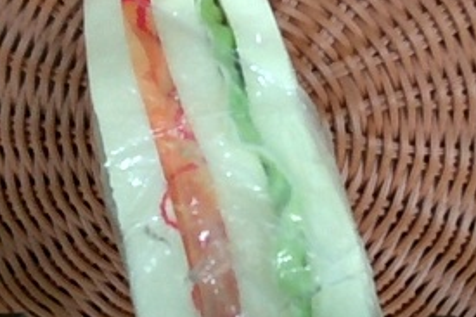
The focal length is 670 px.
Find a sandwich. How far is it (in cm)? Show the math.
Position in the image: (234, 278)
Opposite edges: (127, 261), (350, 212)
Apparent span = √((350 − 127)² + (261 − 212)²) = 228 px
True span ≈ 5.0 cm
Depth = focal length × true span ÷ apparent span = 670 × 5.0 ÷ 228 = 14.7 cm
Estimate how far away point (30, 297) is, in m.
0.230
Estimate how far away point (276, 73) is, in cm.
16.3
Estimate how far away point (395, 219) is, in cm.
22.2
